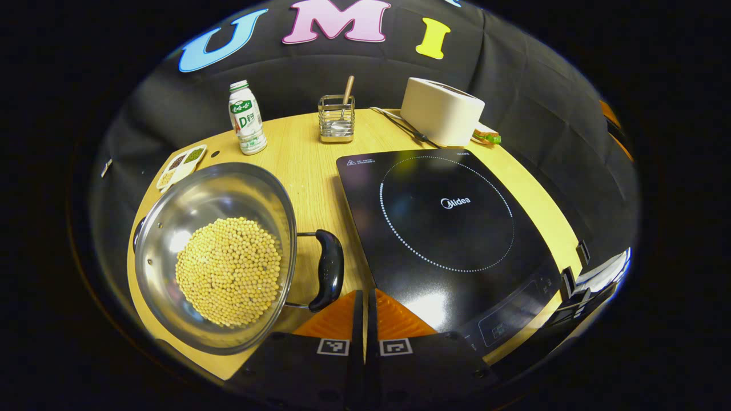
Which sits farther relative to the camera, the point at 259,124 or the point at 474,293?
the point at 259,124

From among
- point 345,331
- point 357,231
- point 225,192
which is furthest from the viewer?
point 225,192

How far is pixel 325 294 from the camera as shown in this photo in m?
0.122

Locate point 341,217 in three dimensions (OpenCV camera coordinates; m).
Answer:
(-0.033, 0.015, 0.257)

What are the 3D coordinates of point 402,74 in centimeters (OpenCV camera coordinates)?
(14.8, -60.1, 52.3)

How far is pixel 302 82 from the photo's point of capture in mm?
459

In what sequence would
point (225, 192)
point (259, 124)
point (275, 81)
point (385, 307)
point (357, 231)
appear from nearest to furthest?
point (385, 307), point (357, 231), point (225, 192), point (259, 124), point (275, 81)

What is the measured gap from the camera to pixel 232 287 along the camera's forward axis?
0.161 m

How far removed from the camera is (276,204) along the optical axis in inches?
7.75

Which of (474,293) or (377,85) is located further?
(377,85)

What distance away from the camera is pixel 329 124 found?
1.176 ft

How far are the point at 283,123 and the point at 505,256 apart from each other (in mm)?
624

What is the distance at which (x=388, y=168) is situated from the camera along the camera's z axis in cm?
25.0

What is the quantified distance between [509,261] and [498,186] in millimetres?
152

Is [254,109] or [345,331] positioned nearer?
[345,331]

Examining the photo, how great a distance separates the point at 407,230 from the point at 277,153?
33.2 cm

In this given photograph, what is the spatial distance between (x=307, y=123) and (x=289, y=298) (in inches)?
19.29

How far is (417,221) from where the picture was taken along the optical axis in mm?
198

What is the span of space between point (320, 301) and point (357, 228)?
92 millimetres

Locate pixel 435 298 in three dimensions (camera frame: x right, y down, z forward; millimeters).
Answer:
(66, 96, 142)

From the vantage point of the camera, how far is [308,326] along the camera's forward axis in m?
0.079

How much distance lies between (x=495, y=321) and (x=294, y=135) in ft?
1.812

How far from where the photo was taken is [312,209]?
263 millimetres
